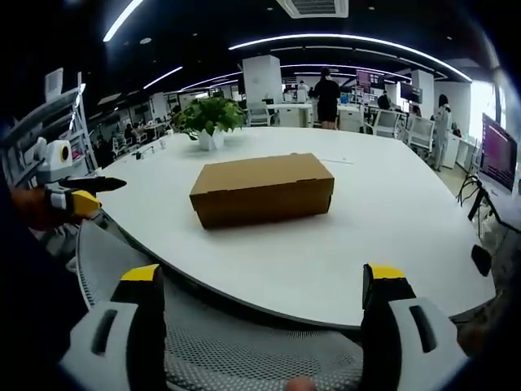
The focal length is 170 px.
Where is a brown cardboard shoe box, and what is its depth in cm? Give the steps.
Position in the image: (262, 187)
Edges: (190, 198), (334, 181)
Apparent size = √((334 − 190)² + (198 − 181)²) = 145 px
Real size ≈ 29.6 cm
Depth = focal length × real size ÷ apparent size = 170 × 29.6 ÷ 145 = 34.7 cm
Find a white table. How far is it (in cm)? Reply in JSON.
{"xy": [326, 252], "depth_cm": 28.1}
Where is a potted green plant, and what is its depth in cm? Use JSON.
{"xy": [208, 118], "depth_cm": 76.0}
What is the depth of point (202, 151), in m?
0.914
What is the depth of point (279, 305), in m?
0.210
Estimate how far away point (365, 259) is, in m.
0.251
